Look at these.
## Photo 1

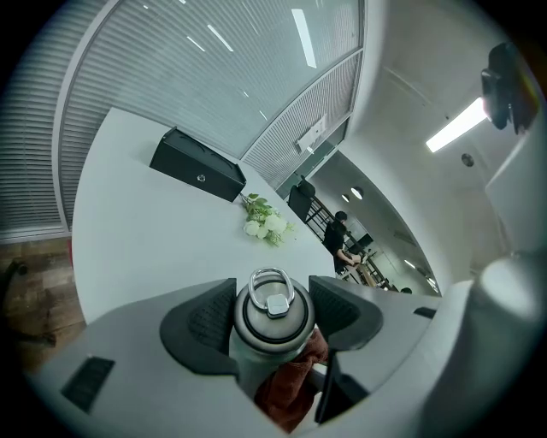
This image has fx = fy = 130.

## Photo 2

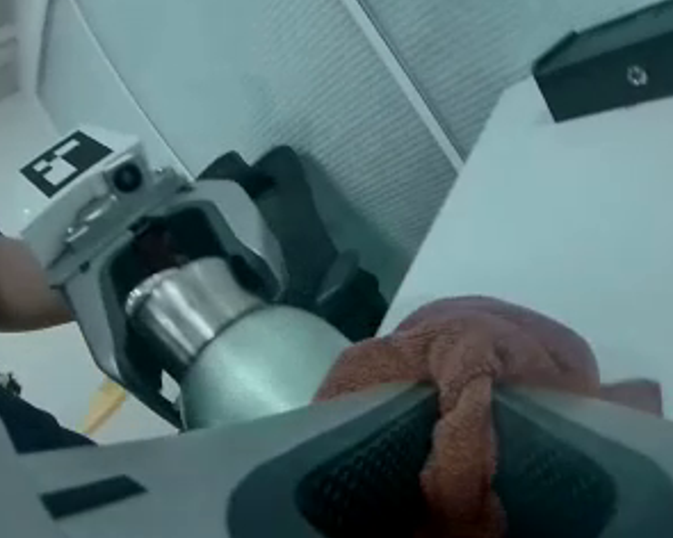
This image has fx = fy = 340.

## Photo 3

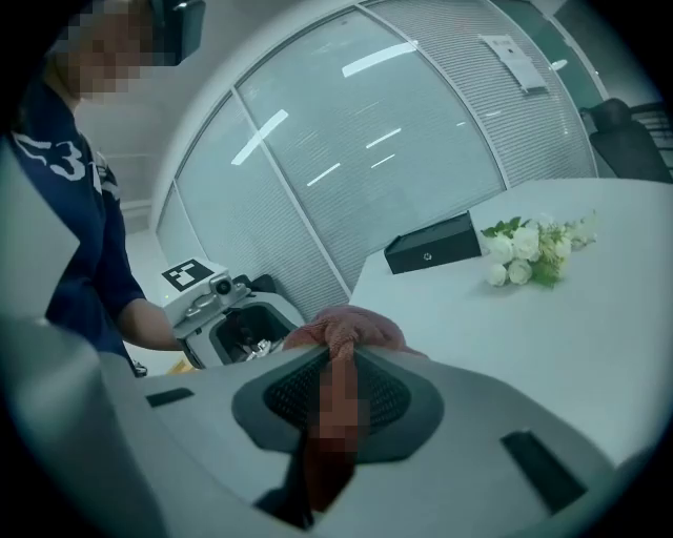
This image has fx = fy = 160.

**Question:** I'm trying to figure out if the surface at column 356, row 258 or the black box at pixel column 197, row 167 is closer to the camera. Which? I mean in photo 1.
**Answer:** the black box at pixel column 197, row 167

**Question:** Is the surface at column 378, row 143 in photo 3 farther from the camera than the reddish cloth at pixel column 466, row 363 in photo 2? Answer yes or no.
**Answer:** yes

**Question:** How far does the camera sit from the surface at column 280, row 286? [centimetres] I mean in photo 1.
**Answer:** 7.7 cm

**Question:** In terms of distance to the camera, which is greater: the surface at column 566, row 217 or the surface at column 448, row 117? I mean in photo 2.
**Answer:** the surface at column 448, row 117

